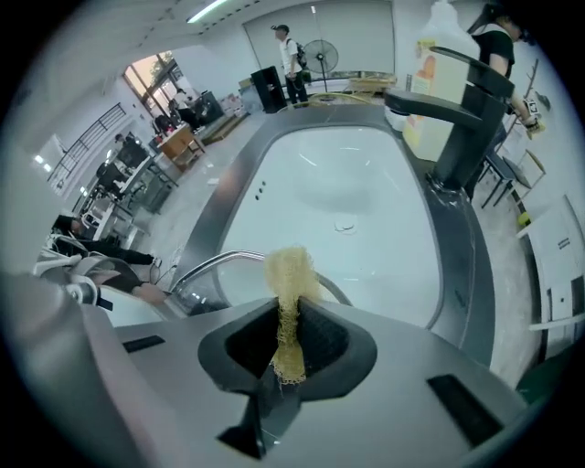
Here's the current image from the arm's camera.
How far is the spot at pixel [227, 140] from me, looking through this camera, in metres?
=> 2.708 m
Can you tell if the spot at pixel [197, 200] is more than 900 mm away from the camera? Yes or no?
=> yes
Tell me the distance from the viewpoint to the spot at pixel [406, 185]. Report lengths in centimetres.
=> 17.4 cm
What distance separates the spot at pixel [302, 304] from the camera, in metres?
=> 0.088 m
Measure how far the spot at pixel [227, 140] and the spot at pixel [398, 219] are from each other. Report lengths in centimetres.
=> 368.8 cm
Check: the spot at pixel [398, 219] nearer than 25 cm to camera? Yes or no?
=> yes
